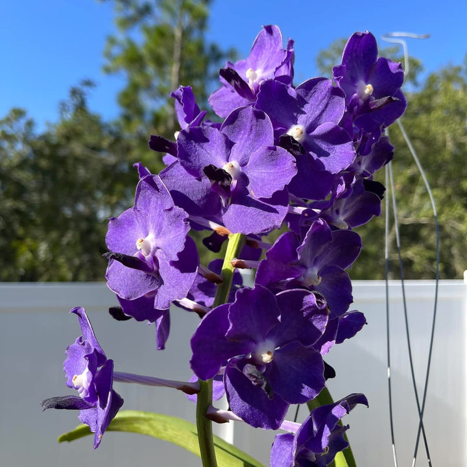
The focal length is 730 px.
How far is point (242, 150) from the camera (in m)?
0.335
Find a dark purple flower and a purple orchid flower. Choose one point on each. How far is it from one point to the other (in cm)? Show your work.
Dark purple flower: pixel (89, 382), depth: about 32.6 cm
Purple orchid flower: pixel (263, 351), depth: about 31.4 cm
Offset across the image: about 7.9 cm
Depth offset = 32.6 - 31.4 = 1.2 cm
Straight-line distance = sqrt(offset across the image^2 + depth offset^2) = sqrt(7.9^2 + 1.2^2) = 8.0 cm
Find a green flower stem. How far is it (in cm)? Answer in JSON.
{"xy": [208, 385], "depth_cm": 33.5}
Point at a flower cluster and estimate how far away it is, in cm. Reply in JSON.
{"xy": [252, 201], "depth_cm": 32.9}
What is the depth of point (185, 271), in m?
0.320
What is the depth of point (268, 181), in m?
0.325
